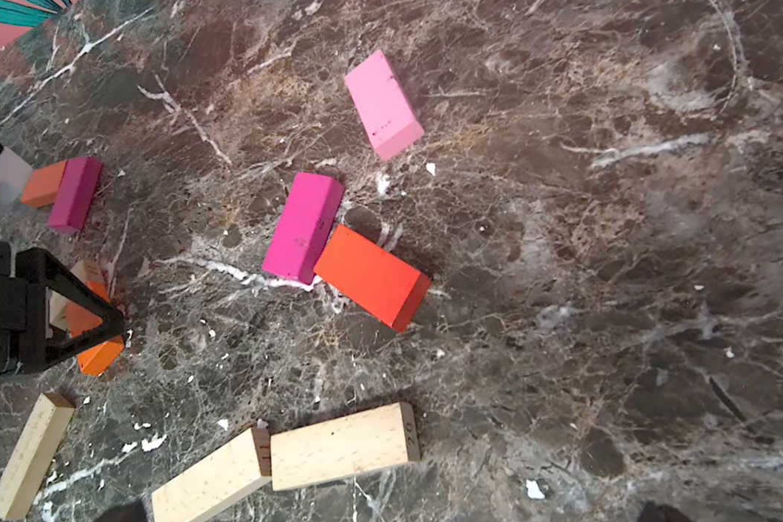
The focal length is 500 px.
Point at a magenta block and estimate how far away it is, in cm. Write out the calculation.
Pixel: (315, 194)
Opposite edges: (285, 278), (324, 176)
Span in the image = sqrt((324 - 285)^2 + (278 - 176)^2) = 109 px
Real span: about 6.0 cm
Depth = focal length * real span / span in the image = 500 * 6.0 / 109 = 27.5 cm
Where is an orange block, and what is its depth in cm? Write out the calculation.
Pixel: (365, 272)
Opposite edges: (356, 303), (386, 252)
Span in the image = sqrt((386 - 356)^2 + (303 - 252)^2) = 59 px
Real span: about 2.9 cm
Depth = focal length * real span / span in the image = 500 * 2.9 / 59 = 24.6 cm
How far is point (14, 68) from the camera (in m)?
0.608
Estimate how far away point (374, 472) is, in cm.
23.0
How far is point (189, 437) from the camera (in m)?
0.299
